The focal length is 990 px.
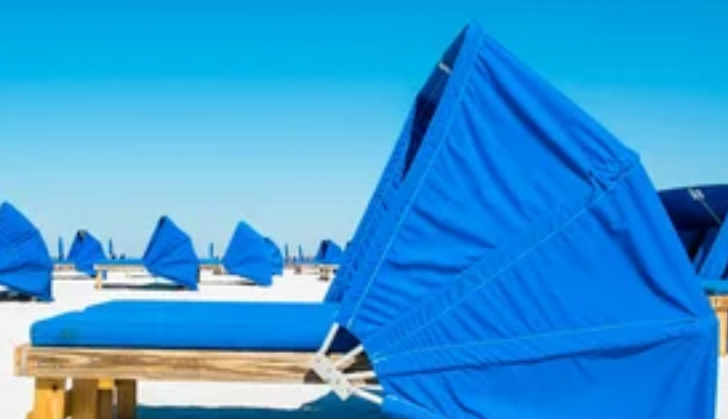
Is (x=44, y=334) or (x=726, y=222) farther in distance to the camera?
(x=726, y=222)

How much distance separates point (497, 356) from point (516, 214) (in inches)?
27.7

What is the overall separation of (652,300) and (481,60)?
141cm

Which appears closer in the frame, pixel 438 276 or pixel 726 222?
pixel 438 276

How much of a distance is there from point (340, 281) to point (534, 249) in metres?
2.19

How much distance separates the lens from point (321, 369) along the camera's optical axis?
4.80 meters

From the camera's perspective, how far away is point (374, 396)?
498 cm

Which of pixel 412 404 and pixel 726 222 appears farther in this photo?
pixel 726 222

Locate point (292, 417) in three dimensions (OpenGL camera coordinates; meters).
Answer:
(-0.53, -1.51, -7.25)

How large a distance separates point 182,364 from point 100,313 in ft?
3.66

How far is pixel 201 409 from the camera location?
7.40 metres

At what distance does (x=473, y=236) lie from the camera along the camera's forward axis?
4.98m

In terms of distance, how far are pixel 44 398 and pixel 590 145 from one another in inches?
116

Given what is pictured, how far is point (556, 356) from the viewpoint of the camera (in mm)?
4836

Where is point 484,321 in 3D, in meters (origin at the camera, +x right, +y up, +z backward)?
(0.55, -0.52, -4.83)

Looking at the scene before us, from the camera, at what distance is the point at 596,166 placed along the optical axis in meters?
5.09

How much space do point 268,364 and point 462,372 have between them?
0.91 meters

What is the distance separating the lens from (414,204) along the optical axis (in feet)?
16.4

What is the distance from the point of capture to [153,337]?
4.90 meters

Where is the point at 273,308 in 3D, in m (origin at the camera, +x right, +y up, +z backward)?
(-0.63, -0.68, -6.88)

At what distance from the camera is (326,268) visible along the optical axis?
1524 inches
